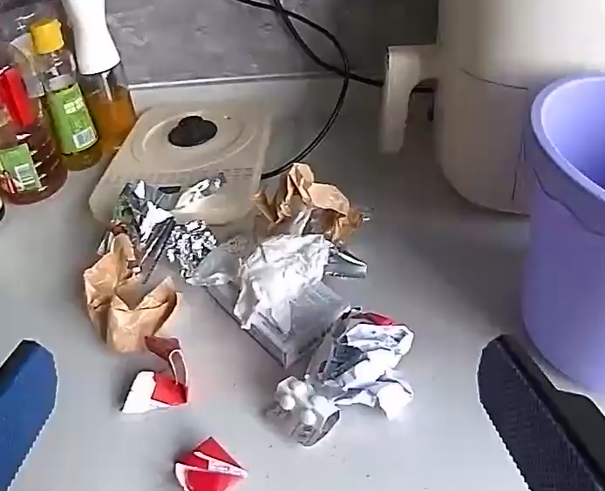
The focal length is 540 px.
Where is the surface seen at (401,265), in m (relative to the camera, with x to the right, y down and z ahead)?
(0.084, 0.018, 0.450)

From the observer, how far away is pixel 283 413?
1.149 feet

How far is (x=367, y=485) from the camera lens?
1.016 feet

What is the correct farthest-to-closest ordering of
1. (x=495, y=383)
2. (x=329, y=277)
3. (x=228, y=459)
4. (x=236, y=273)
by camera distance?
(x=329, y=277)
(x=236, y=273)
(x=228, y=459)
(x=495, y=383)

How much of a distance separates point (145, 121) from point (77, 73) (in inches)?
4.14

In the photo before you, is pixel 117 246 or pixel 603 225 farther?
pixel 117 246

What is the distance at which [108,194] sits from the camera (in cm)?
51.7

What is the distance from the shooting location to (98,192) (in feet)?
1.712

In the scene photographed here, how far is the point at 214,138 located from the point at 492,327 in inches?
14.18

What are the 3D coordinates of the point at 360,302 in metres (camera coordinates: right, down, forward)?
(0.046, 0.046, 0.425)

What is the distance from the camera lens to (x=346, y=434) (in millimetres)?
338

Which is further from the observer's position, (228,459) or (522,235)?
(522,235)

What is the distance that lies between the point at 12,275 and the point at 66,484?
0.244m

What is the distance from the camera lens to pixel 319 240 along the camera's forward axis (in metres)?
0.394

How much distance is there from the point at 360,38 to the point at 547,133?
0.350m

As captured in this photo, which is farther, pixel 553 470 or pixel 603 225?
pixel 603 225

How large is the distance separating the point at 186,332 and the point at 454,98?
30.6cm

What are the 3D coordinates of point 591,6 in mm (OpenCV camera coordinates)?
(225, -174, 336)

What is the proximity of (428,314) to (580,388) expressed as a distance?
13.3 cm

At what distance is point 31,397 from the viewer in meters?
0.093

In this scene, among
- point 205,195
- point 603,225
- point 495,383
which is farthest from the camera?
point 205,195

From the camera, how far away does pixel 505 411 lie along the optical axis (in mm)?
100

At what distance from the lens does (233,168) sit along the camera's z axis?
0.534 m
